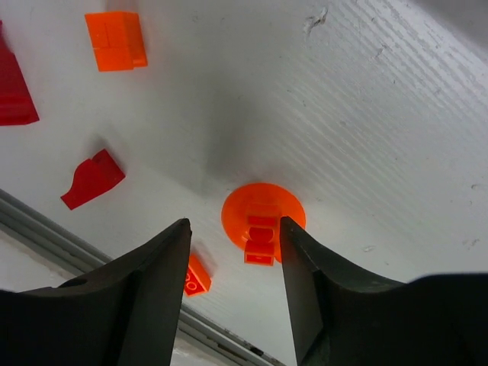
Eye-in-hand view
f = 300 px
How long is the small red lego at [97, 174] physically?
Estimated 3.5 cm.
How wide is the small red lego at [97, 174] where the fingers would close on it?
My estimate is 1.8 cm.
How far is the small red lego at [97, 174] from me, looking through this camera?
Maybe 15.4 cm.
